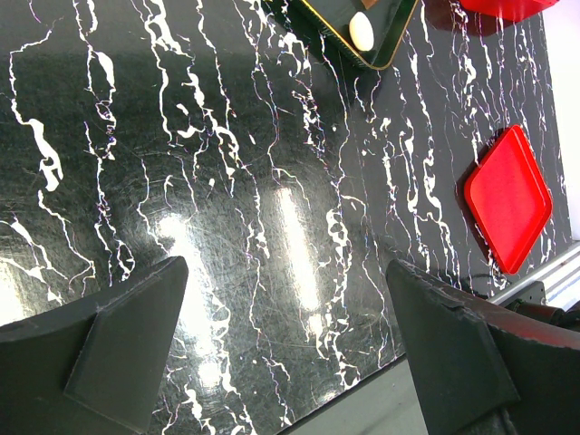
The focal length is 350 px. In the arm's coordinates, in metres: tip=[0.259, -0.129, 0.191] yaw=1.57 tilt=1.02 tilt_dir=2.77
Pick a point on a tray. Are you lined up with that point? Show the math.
Tray: at (390, 15)
Spot straight below the gripper: (180, 251)
Error right in the image: about 0.244 m
Error up in the image: about 0.292 m
Image right, in the arm's axes = (cos(yaw), sin(yaw)) = (cos(1.57), sin(1.57)) = (0.001, 1.000)
Image up, in the arm's axes = (-sin(yaw), cos(yaw)) = (-1.000, 0.001)
Move = error right * image right + error up * image up = 0.244 * (0.001, 1.000) + 0.292 * (-1.000, 0.001) = (-0.292, 0.244) m
Goal = tip + move = (0.259, -0.129) + (-0.292, 0.244) = (-0.033, 0.115) m
Length of the move = sqrt((-0.292)^2 + 0.244^2) = 0.381 m
Lined up (within 0.02 m)? 0.381 >= 0.02, so no
